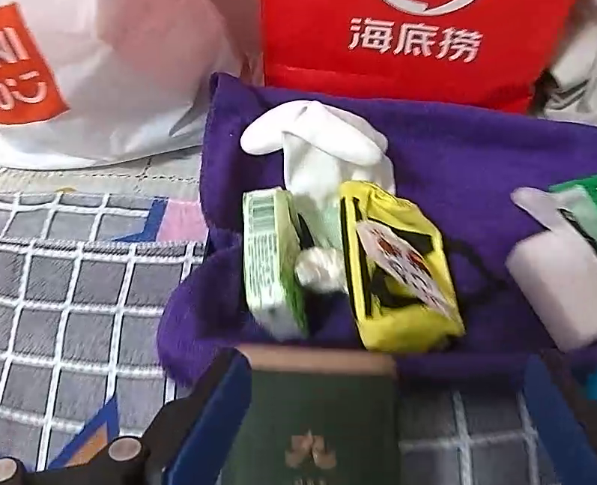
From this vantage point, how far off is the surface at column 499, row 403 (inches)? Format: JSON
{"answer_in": 9.8}
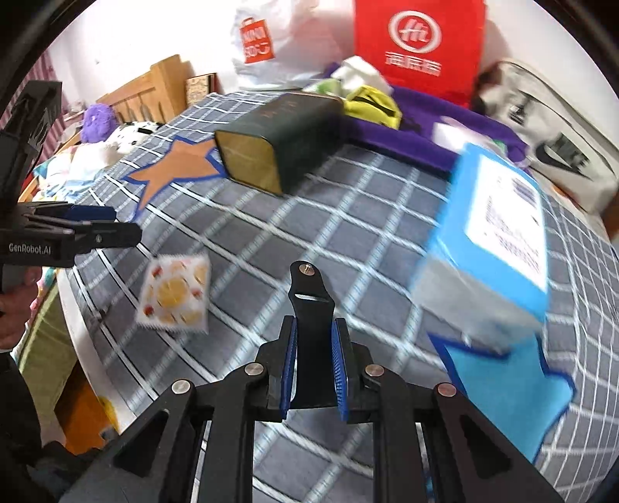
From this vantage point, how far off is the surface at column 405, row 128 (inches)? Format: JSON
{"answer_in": 10.9}
